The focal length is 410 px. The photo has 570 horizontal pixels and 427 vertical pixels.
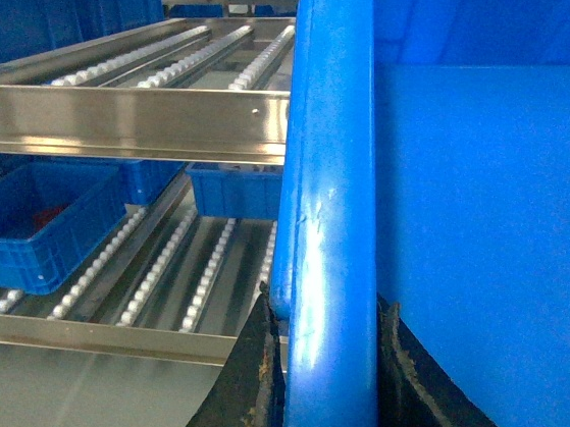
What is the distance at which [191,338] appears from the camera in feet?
3.116

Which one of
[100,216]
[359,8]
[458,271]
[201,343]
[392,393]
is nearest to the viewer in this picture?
[392,393]

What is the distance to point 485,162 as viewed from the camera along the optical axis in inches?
10.38

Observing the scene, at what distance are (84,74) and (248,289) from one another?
0.634 meters

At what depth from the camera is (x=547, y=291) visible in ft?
0.730

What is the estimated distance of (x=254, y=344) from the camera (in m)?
0.075

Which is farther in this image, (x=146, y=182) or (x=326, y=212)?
(x=146, y=182)

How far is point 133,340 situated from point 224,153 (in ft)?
1.886

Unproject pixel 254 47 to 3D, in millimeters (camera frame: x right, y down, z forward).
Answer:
(-96, -523, 1293)

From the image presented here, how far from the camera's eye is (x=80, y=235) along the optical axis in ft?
3.692

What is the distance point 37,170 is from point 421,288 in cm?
140.9

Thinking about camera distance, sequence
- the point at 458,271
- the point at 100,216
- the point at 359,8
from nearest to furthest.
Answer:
the point at 359,8 < the point at 458,271 < the point at 100,216

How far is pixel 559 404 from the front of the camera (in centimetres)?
19.7

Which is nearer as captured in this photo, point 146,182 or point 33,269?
point 33,269

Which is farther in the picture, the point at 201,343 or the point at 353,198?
the point at 201,343

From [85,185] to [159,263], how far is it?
400 mm

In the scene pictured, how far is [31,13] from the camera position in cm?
81.2

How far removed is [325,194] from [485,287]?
184 mm

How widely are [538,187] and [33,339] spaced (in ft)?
3.642

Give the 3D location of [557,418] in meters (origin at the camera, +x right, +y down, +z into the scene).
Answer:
(0.130, 0.098, 0.195)

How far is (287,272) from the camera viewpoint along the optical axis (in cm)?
8.1

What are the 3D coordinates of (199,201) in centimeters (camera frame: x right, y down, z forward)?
(-27.2, -3.9, 130.8)

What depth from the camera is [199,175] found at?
1.252m
